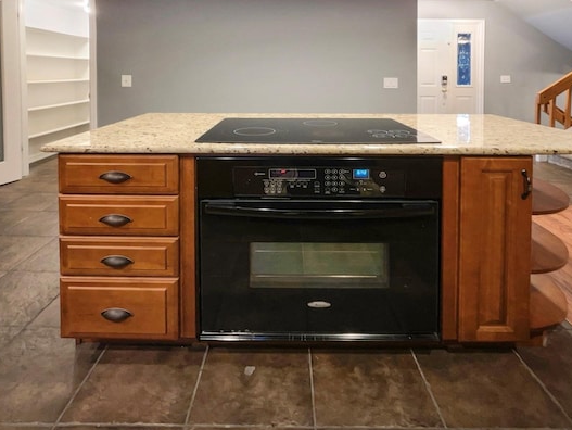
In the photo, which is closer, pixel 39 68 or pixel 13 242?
pixel 13 242

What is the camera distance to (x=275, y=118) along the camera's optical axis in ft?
9.79

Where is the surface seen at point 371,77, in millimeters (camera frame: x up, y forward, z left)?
(1304, 5715, -814)

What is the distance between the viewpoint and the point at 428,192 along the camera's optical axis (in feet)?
6.68

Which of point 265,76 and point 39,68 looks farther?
point 39,68

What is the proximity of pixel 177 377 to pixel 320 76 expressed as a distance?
13.7 ft

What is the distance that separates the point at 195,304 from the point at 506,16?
25.4 feet

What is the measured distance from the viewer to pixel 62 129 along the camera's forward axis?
25.9 ft

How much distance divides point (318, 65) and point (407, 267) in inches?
156

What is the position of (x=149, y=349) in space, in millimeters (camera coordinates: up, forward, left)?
(-492, 2242, 502)

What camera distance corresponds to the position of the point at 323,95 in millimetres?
5762

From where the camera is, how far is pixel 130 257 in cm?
210

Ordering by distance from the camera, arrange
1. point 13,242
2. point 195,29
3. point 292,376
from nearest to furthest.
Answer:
1. point 292,376
2. point 13,242
3. point 195,29

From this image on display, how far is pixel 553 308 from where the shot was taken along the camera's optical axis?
87.7 inches

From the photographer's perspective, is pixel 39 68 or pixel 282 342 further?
pixel 39 68

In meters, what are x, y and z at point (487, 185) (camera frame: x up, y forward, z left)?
(0.10, 2.03, -0.68)

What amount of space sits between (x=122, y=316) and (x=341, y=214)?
0.84 m

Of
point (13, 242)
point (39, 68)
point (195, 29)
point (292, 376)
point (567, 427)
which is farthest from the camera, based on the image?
point (39, 68)

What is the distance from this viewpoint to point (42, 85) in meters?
7.40

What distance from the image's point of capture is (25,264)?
3.33 m

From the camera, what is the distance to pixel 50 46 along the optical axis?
7.62 meters

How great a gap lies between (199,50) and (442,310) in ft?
14.0

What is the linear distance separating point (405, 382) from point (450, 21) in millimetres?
7388
